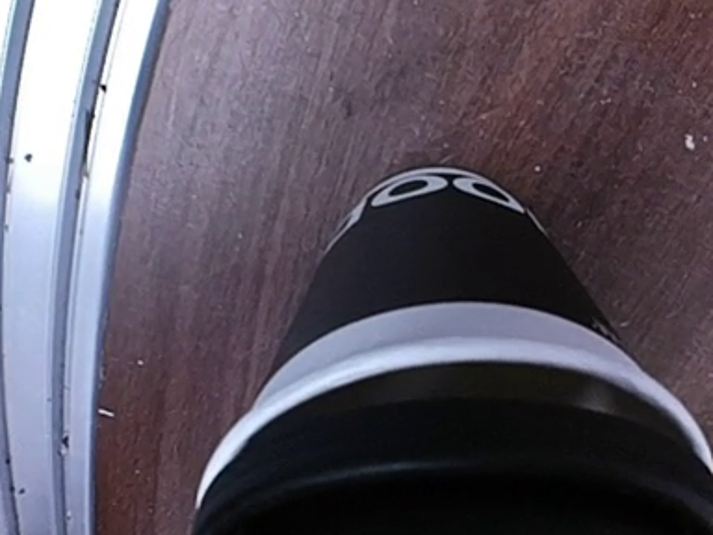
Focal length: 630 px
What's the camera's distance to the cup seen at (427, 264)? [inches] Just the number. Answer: 4.2
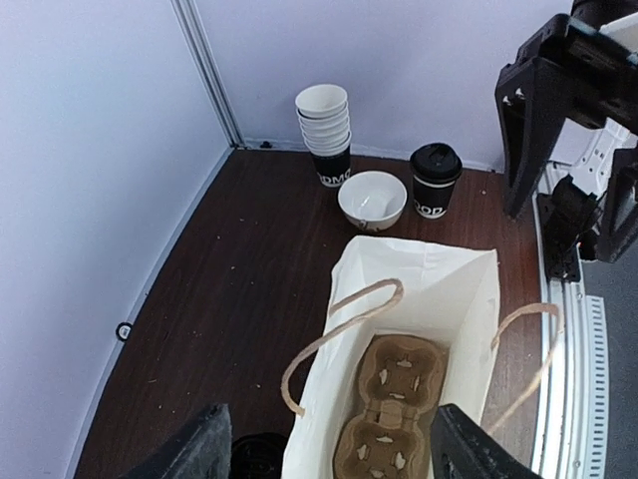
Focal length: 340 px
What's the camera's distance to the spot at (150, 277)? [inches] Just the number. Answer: 24.5
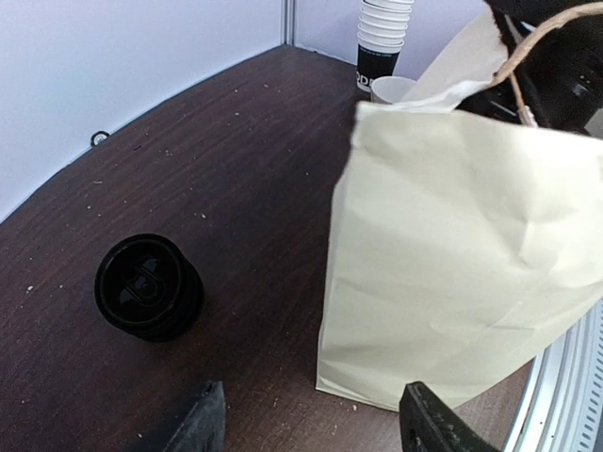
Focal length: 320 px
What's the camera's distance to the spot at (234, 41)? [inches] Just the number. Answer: 24.4
